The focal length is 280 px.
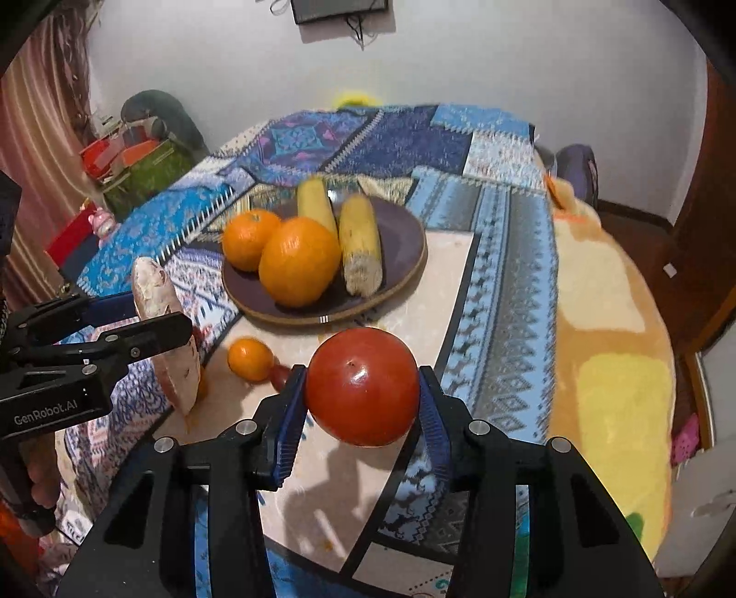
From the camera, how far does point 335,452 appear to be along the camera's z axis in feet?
0.504

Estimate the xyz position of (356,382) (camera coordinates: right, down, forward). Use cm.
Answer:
(-0.1, 2.7, 9.5)

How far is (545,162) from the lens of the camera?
486 mm

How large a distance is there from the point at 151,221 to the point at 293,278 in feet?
1.069

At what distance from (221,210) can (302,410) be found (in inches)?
13.99

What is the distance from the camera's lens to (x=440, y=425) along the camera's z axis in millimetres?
77

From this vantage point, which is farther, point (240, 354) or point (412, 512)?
point (240, 354)

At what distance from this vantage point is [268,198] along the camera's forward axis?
37.0 centimetres

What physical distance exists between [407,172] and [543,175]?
209mm

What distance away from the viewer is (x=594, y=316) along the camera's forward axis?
18.2cm

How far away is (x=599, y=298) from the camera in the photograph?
0.191 metres

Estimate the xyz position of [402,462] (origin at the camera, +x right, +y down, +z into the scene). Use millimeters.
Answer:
(26, 92, 148)

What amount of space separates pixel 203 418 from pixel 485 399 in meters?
0.195

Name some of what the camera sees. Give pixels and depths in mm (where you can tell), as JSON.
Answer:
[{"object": "red tomato", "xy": [363, 386], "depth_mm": 95}, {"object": "small tangerine", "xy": [250, 359], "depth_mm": 178}, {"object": "dark red date", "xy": [278, 375]}, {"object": "brown plate", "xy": [405, 234], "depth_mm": 257}, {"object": "patterned cloth", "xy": [506, 275], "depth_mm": 219}]

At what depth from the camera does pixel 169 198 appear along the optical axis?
15.44 inches

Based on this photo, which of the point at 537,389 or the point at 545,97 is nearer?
the point at 537,389

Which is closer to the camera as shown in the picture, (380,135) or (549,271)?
(549,271)

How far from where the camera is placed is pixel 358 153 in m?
0.426
